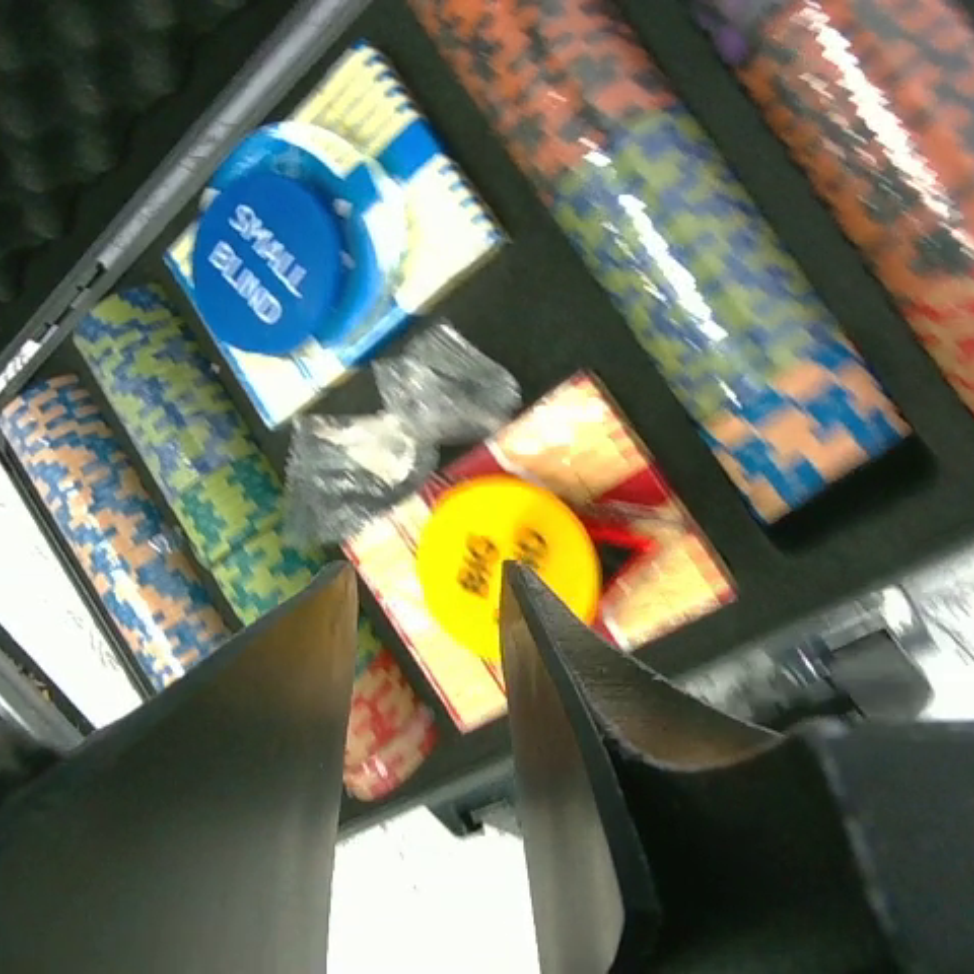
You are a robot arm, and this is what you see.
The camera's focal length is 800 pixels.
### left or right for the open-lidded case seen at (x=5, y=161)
left

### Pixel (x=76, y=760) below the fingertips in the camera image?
yes

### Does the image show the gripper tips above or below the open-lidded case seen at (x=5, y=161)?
below

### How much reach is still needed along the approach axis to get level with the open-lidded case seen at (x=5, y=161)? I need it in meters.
around 0.144 meters

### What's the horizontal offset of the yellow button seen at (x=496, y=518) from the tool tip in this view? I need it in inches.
right: 0.7 inches

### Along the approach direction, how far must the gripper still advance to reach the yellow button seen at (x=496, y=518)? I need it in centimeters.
around 4.0 centimeters

